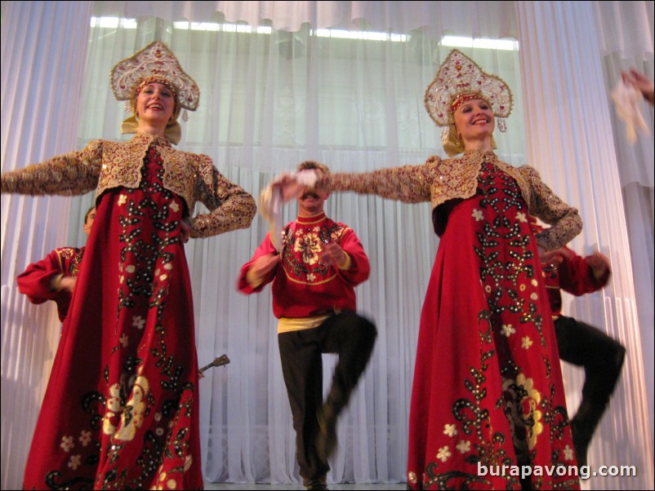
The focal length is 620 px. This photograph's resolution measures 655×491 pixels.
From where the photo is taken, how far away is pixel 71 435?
5.74ft

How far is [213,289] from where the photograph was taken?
313 centimetres

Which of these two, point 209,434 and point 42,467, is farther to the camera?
point 209,434

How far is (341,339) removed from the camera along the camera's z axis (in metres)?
2.23

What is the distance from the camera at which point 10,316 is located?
95.6 inches

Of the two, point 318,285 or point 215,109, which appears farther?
point 215,109

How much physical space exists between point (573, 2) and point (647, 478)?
8.00ft

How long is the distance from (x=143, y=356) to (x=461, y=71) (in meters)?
1.65

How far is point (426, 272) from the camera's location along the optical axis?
3.32m

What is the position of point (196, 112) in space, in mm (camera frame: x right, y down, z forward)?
(-702, -711, 3293)

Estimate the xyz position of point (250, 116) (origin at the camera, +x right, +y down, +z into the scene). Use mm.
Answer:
(-405, -679, 3225)

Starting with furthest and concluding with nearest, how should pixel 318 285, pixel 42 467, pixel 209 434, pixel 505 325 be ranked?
pixel 209 434 > pixel 318 285 > pixel 505 325 > pixel 42 467

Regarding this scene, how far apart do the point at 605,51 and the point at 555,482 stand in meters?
2.55

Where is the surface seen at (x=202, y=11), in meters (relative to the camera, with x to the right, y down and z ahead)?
(-0.69, -1.29, 3.38)

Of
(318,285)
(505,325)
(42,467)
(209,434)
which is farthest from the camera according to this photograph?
(209,434)

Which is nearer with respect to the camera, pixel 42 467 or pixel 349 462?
pixel 42 467

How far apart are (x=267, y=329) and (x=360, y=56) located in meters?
1.61

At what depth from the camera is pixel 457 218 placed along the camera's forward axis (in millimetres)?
2131

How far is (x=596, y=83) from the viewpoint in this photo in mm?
3143

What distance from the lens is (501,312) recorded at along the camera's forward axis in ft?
6.59

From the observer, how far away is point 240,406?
9.93 feet

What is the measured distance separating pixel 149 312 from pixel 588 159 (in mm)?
2198

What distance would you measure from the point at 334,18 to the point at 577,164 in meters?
1.52
